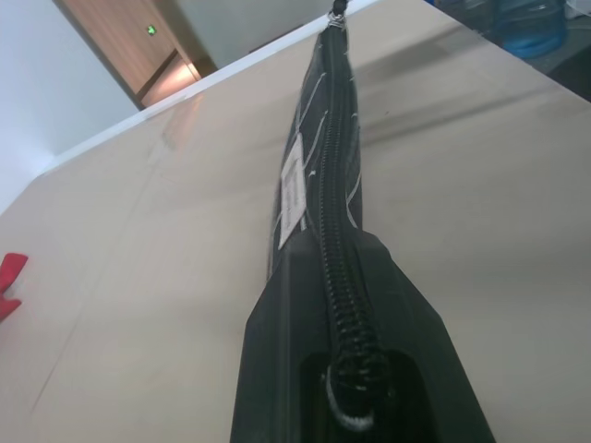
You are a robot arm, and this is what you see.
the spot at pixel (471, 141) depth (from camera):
0.232 m.
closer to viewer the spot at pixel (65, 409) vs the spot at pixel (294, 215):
The spot at pixel (294, 215).
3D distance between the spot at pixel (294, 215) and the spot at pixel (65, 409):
0.244 m.
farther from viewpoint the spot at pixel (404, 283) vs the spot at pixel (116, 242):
The spot at pixel (116, 242).
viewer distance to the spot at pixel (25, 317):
0.365 m.
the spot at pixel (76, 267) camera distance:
0.390 m.
